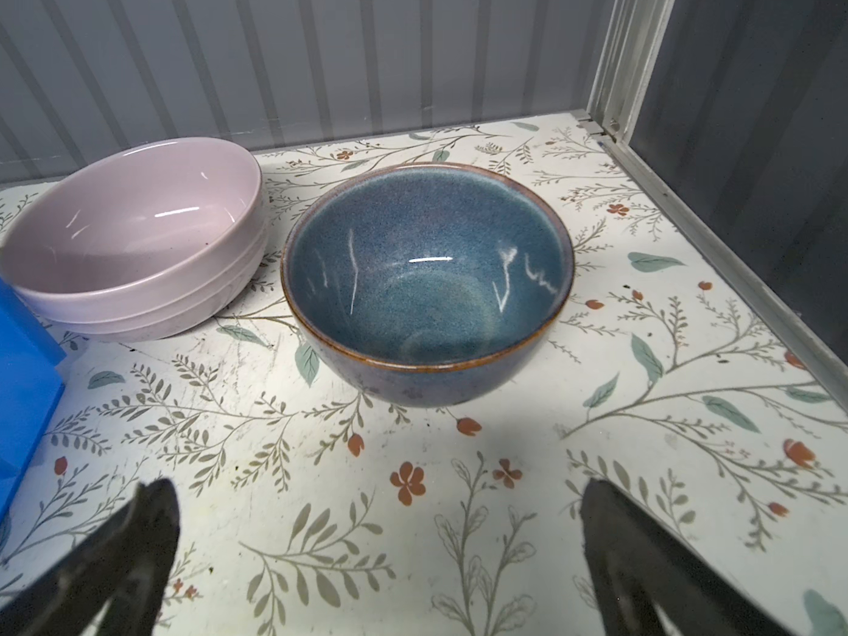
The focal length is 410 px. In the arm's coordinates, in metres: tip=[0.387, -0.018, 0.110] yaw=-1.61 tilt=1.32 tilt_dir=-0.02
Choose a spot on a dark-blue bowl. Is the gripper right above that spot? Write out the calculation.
Dark-blue bowl: pixel (427, 286)
Spot straight below the gripper: (396, 609)
Error right in the picture: about 0.024 m
Error up in the picture: about 0.155 m
Picture right, in the arm's axes = (cos(yaw), sin(yaw)) = (cos(-1.61), sin(-1.61)) = (-0.039, -0.999)
Picture up, in the arm's axes = (-sin(yaw), cos(yaw)) = (0.999, -0.039)
Move = error right * picture right + error up * picture up = 0.024 * (-0.039, -0.999) + 0.155 * (0.999, -0.039) = (0.154, -0.030) m
Target = tip + move = (0.387, -0.018) + (0.154, -0.030) = (0.541, -0.048) m
Distance to move = sqrt(0.154^2 + (-0.030)^2) = 0.157 m
Lined up (within 0.02 m)? 0.157 >= 0.02, so no
